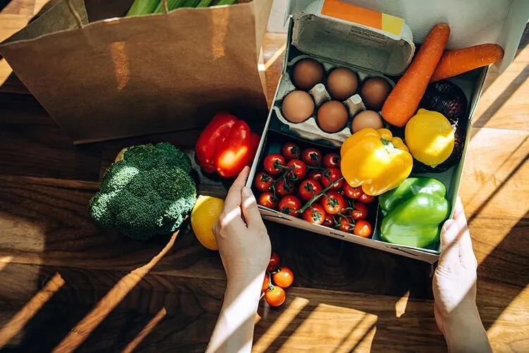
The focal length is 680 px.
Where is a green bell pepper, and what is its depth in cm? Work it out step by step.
Position in the image: (414, 212)
Endpoints: (388, 241), (441, 182)
Apparent size = sqrt((441 - 388)^2 + (241 - 182)^2) = 79 px
Physical size ≈ 10.0 cm
Depth = focal length * physical size / apparent size = 680 * 10.0 / 79 = 86.1 cm
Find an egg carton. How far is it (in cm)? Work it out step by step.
Position in the image: (320, 99)
Endpoints: (275, 113), (393, 82)
Apparent size = sqrt((393 - 275)^2 + (113 - 82)^2) = 122 px
Physical size ≈ 16.1 cm
Depth = focal length * physical size / apparent size = 680 * 16.1 / 122 = 89.7 cm
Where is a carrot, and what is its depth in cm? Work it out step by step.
Position in the image: (415, 78)
Endpoints: (391, 123), (446, 23)
Apparent size = sqrt((446 - 391)^2 + (123 - 23)^2) = 114 px
Physical size ≈ 14.8 cm
Depth = focal length * physical size / apparent size = 680 * 14.8 / 114 = 88.3 cm
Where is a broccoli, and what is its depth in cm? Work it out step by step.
Position in the image: (144, 192)
Endpoints: (96, 223), (190, 164)
Apparent size = sqrt((190 - 96)^2 + (223 - 164)^2) = 111 px
Physical size ≈ 14.6 cm
Depth = focal length * physical size / apparent size = 680 * 14.6 / 111 = 89.4 cm
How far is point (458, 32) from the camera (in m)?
0.89
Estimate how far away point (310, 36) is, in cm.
91.9
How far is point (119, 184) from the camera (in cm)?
89.5
